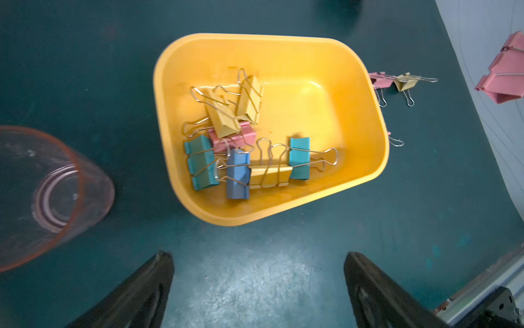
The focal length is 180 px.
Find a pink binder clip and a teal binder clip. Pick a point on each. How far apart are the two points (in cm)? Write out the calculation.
Pink binder clip: at (244, 138), depth ≈ 20.6 cm
Teal binder clip: at (199, 149), depth ≈ 19.3 cm
Gap in the image plane ≈ 4.8 cm
Depth gap = 20.6 − 19.3 = 1.3 cm
Total distance = √(gap in the image plane² + depth gap²) = √(4.8² + 1.3²) = 5.0 cm
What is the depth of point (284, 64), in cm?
23.0
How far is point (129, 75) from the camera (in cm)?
20.3
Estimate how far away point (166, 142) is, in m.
0.140
